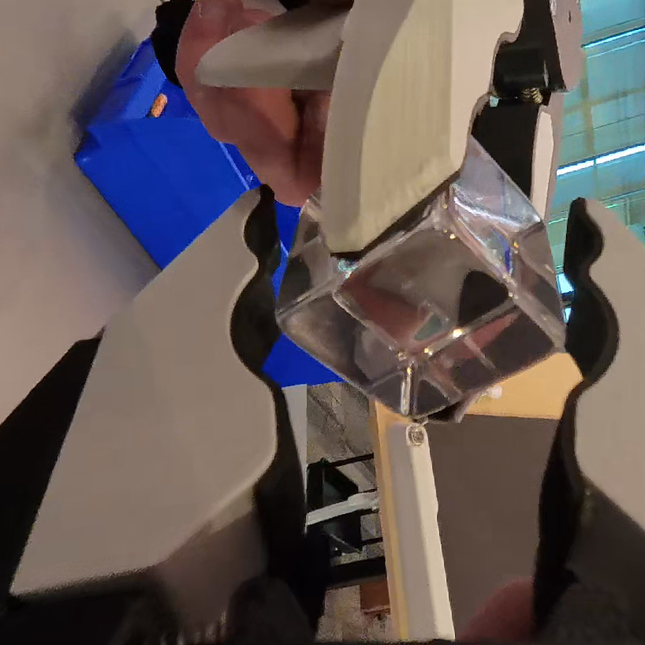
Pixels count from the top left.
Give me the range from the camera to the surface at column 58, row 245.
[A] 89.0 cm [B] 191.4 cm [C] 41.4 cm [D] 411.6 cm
C
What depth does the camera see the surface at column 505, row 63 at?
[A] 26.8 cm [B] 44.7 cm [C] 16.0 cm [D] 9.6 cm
C
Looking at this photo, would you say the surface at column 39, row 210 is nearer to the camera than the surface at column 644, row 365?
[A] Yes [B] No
B
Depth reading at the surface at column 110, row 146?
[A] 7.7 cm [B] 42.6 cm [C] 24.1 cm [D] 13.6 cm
B
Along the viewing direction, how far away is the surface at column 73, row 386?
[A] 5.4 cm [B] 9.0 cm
B
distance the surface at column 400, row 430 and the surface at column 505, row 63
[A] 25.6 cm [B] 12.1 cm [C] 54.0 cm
A
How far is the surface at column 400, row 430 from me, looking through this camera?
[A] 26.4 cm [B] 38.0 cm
B
